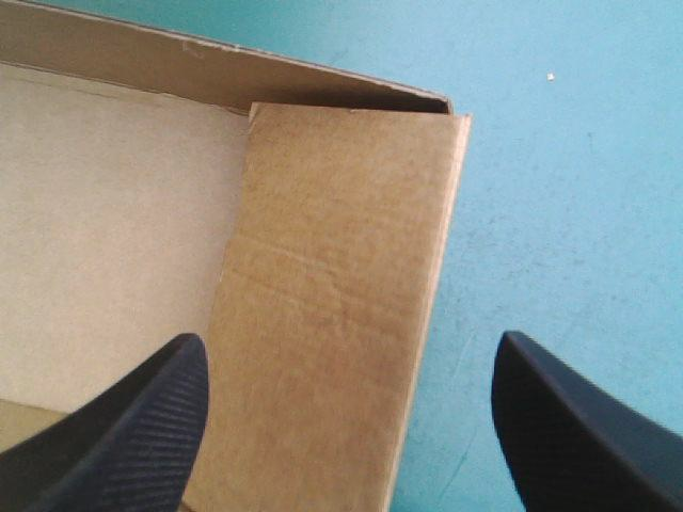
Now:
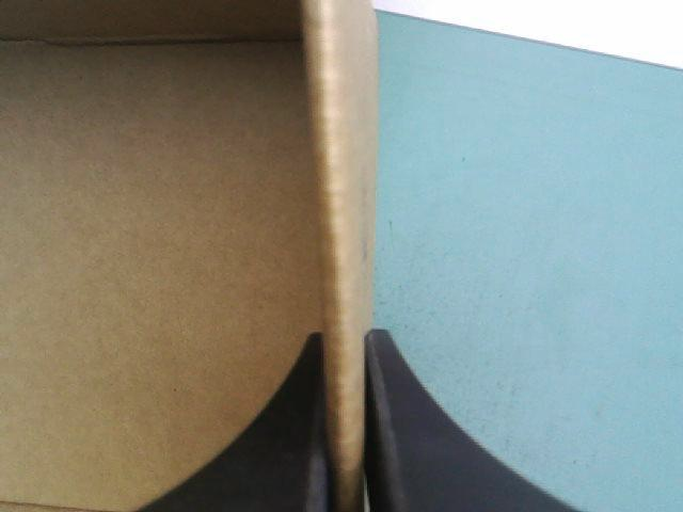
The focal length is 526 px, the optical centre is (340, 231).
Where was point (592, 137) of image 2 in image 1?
out of view
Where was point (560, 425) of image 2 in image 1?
out of view
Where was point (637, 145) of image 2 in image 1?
out of view
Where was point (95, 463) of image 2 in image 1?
out of view
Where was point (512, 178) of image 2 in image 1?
out of view
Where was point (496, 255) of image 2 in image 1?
out of view
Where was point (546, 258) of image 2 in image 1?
out of view
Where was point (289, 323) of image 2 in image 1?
out of view
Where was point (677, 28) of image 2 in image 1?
out of view
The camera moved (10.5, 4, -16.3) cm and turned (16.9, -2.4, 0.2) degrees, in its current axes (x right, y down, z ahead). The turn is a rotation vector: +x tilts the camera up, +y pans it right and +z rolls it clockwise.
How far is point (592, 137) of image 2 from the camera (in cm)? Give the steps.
Same point in image 1: out of view, so can't triangulate
Estimated depth ~ 46.5 cm
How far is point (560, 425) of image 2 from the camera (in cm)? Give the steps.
Same point in image 1: out of view, so can't triangulate
Estimated depth ~ 38.5 cm
